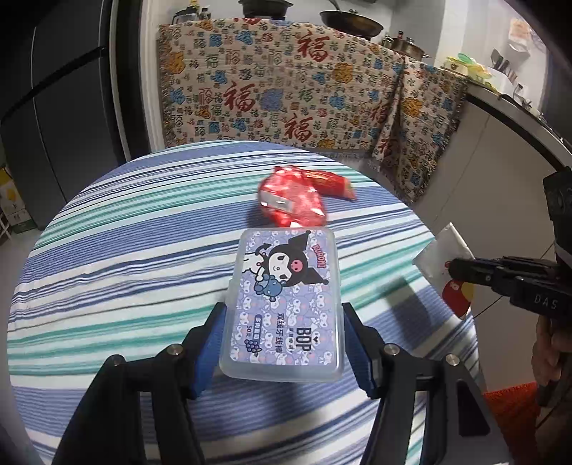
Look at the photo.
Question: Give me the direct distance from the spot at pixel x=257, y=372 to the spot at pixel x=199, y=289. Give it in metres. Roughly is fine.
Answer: Around 0.13 m, point to point.

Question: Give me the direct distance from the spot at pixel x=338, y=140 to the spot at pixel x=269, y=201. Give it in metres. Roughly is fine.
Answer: Around 0.82 m, point to point.

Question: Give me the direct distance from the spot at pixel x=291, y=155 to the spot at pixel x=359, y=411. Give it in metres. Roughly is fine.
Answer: Around 0.42 m, point to point.

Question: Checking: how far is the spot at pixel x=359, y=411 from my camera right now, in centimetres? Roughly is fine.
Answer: 14 cm.

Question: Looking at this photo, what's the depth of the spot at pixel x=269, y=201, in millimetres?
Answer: About 229 mm.

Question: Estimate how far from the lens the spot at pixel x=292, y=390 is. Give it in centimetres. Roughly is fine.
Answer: About 15 cm.

